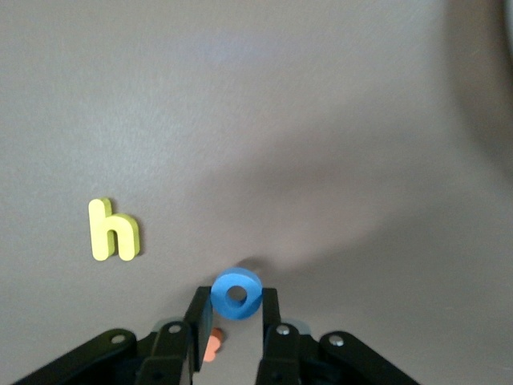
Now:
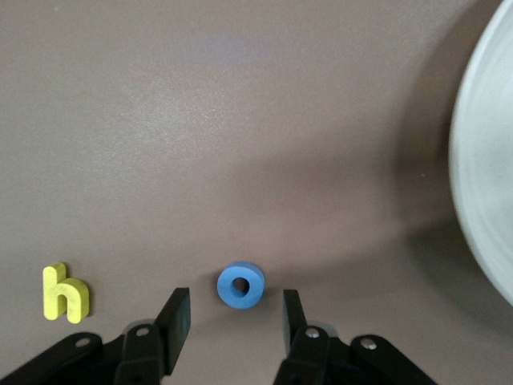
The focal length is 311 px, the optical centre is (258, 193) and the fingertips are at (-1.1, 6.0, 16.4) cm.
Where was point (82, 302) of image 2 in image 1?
[134, 236]
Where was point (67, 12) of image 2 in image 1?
out of view
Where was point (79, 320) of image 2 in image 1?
[132, 257]
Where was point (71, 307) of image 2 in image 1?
[123, 242]
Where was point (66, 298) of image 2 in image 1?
[117, 234]
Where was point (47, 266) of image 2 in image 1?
[93, 199]
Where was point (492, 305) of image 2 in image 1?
out of view
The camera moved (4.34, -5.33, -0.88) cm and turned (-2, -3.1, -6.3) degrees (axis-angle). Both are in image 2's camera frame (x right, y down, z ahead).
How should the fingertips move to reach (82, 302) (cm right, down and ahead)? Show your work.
In image 1: (134, 236)
Lens distortion: small
With the camera's turn undone = (134, 236) rotated by (2, 3.1, 6.3) degrees = (150, 212)
Disparity in y = 212 - 302 = -90 px
Pixels from centre = 212 - 193 = 19 px
Depth = (focal length · move down - pixels from centre · move ahead) / disparity = (311 · (-5.33) - 19 · (-0.88)) / (-90) = (-1657.63 - (-16.72)) / (-90) = -1640.91 / (-90) = 18.2 cm
Right of the camera ≈ -10.4 cm
Down from the camera ≈ 6.5 cm
From the fingertips = (right, down, depth) - fingertips = (-10.4, 6.5, 18.2) - (-1.1, 6.0, 16.4) = (-9.3, 0.5, 1.8) cm
Between the fingers? no
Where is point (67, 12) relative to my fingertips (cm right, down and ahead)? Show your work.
In image 1: out of view, so can't triangulate
Depth by eye ≈ 16.1 cm
Right of the camera ≈ -10.0 cm
Down from the camera ≈ -9.5 cm
From the fingertips = (right, down, depth) - fingertips = (-10.0, -9.5, 16.1) - (-1.1, 6.0, 16.4) = (-8.9, -15.5, -0.3) cm
Between the fingers? no
